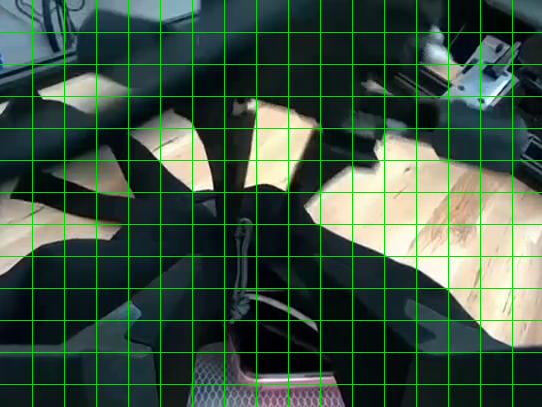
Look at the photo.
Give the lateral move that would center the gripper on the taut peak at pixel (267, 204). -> right: 1.5 cm
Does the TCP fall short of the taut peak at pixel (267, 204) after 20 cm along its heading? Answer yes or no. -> no
